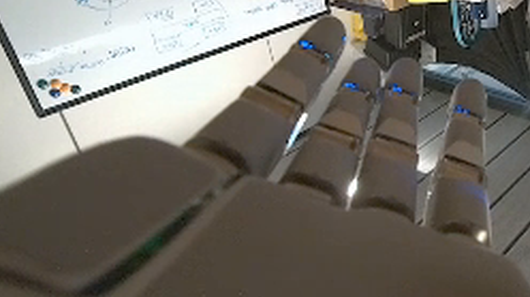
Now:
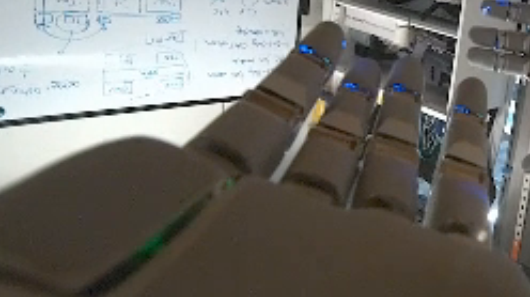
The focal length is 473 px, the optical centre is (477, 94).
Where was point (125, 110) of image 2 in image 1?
[180, 63]
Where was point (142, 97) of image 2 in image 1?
[192, 47]
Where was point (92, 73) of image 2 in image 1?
[142, 35]
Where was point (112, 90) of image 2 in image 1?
[164, 47]
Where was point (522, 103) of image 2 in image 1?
out of view
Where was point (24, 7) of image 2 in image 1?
out of view
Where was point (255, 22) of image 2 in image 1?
out of view
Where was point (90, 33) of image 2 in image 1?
out of view
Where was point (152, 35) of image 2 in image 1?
out of view
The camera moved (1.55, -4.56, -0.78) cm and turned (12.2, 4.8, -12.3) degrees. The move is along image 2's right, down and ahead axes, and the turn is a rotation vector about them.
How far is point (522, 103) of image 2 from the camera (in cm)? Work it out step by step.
Same point in image 1: out of view, so can't triangulate
Depth by eye ≈ 228.1 cm
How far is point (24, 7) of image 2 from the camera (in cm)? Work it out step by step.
Same point in image 1: out of view, so can't triangulate
Depth by eye ≈ 151.7 cm
